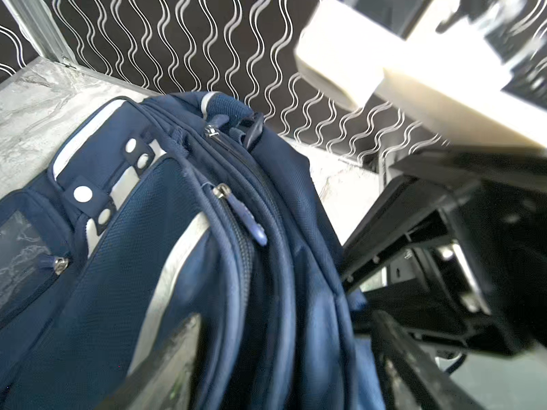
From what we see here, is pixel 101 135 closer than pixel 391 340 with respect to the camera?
No

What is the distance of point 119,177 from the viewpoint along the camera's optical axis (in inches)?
9.36

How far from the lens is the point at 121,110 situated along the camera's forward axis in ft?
0.794

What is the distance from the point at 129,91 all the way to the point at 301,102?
0.336 metres

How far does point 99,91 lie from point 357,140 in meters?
0.515

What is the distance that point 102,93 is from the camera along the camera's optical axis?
0.453 meters

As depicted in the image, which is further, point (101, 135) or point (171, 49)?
point (171, 49)

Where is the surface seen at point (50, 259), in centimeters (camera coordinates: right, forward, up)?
(-22.0, 24.8, -5.0)

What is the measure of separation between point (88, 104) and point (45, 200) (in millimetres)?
263

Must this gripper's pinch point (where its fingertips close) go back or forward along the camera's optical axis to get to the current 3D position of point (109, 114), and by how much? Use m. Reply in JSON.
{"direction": "forward", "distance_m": 0.151}

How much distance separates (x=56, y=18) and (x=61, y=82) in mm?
114

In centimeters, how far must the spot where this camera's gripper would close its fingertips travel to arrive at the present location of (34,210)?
31.0

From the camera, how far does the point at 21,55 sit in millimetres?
449

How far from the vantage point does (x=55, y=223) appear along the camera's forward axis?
0.250 m

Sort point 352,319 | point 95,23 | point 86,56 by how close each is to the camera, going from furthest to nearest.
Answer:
point 86,56
point 95,23
point 352,319

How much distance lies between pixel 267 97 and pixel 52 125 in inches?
14.42

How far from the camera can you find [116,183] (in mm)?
239

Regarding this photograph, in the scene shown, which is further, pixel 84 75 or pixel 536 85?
pixel 84 75

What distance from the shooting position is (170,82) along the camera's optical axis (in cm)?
50.1

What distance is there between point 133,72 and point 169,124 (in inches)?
16.68

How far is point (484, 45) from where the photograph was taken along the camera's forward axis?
0.255 ft

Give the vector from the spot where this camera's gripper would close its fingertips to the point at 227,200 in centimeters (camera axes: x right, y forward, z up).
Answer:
(-3.1, 2.5, 5.1)

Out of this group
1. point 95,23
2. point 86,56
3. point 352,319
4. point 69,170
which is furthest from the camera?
point 86,56

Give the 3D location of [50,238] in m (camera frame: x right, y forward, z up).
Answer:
(-0.223, 0.252, -0.032)

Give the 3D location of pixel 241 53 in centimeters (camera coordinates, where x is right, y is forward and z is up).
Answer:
(-5.6, 41.2, 25.5)

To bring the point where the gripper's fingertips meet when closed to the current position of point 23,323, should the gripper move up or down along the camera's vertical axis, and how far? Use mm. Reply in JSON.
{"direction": "down", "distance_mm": 41}

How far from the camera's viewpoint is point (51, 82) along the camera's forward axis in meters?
0.445
